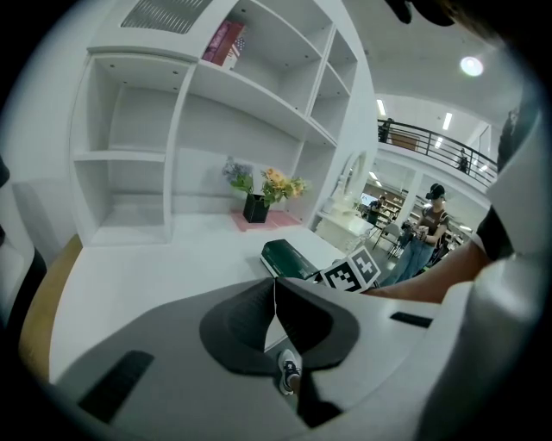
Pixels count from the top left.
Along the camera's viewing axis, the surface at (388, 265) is 261.0 centimetres out.
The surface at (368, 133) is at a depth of 132.6 centimetres.
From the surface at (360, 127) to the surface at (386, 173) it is 444.0 centimetres.
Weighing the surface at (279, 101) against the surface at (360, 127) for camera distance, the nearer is the surface at (279, 101).
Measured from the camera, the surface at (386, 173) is 393.8 centimetres away.
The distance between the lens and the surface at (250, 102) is 38.1 centimetres.
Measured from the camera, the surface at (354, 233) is 103.8 centimetres away.
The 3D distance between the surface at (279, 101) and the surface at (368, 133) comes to 175.0 centimetres.
